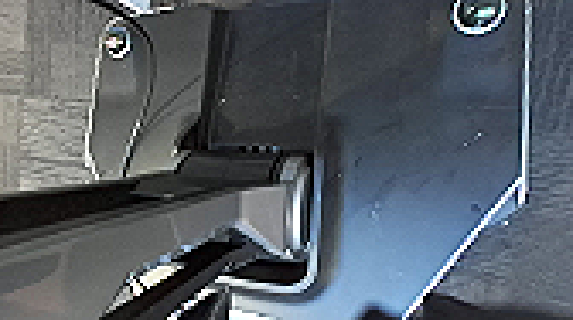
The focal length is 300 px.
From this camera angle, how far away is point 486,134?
34.6 centimetres

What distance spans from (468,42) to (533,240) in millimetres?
464

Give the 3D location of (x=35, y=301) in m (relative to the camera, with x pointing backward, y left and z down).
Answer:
(-0.107, 0.088, 0.050)

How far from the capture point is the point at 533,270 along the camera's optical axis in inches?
23.10

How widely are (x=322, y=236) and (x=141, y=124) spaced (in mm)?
346

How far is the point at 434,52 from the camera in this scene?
0.368 meters

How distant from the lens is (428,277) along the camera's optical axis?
1.158ft

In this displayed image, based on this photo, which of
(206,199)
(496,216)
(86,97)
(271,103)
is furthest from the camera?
(86,97)

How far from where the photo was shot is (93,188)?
0.242 meters

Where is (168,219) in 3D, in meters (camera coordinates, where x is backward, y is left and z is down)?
(-0.166, 0.061, 0.032)

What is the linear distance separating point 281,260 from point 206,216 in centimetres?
27.8

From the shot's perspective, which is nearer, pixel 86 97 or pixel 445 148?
pixel 445 148

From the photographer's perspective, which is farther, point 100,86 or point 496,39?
point 100,86

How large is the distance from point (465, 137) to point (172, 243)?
0.345m

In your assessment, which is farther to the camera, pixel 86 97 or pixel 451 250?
pixel 86 97

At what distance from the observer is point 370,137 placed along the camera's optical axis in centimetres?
38.5

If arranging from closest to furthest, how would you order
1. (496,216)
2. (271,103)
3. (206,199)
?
(206,199) → (496,216) → (271,103)

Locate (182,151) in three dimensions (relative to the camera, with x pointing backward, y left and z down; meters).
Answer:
(-0.405, 0.131, -0.016)

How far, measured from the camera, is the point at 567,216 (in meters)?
0.563

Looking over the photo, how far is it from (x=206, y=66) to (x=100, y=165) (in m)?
0.256

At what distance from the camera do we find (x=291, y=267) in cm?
42.6

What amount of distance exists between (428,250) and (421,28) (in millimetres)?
275

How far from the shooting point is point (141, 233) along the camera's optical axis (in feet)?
0.486
